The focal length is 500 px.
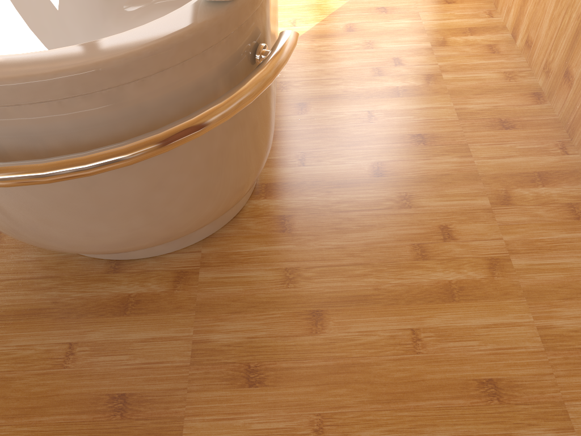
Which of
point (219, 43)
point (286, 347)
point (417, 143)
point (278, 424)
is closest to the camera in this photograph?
point (219, 43)

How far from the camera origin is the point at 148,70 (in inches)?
31.9

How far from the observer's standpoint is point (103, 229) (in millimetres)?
1064

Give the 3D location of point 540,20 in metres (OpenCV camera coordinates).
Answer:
(0.89, -0.70, 1.79)

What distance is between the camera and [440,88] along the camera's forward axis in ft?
5.97

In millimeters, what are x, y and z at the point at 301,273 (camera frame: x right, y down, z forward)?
(29, 148, 1334)

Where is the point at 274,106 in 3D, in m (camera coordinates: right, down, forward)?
(-0.04, -0.28, 1.25)

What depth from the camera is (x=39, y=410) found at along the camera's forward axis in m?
1.13

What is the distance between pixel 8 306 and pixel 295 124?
1018 mm

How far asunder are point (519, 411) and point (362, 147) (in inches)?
34.9

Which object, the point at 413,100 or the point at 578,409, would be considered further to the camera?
the point at 413,100

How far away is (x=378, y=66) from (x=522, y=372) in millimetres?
1223

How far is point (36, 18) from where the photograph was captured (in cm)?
160

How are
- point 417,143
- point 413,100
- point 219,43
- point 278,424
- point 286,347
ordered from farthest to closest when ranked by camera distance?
point 413,100 > point 417,143 > point 286,347 > point 278,424 > point 219,43

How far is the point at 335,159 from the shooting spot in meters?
1.61

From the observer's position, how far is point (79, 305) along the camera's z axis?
4.25ft

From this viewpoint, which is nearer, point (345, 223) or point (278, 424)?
point (278, 424)

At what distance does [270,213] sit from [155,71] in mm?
709

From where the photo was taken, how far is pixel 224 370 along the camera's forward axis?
117cm

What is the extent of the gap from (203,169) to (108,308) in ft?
1.64

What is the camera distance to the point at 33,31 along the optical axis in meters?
1.57

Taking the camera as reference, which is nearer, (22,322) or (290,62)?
(22,322)

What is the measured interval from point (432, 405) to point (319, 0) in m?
1.81
